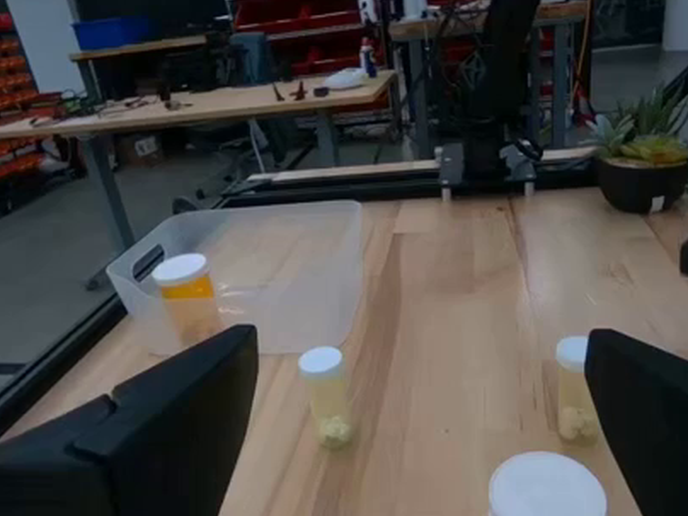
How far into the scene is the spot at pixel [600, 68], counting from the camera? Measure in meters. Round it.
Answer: 4.34 meters.
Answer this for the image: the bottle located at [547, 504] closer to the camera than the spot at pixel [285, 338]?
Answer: Yes.
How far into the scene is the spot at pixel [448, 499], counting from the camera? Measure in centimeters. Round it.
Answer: 30 centimeters.
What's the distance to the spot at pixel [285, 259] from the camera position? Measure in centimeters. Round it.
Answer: 59 centimeters.
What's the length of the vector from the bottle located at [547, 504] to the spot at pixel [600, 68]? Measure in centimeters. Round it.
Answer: 488 centimeters.
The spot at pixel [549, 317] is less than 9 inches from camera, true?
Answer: No.
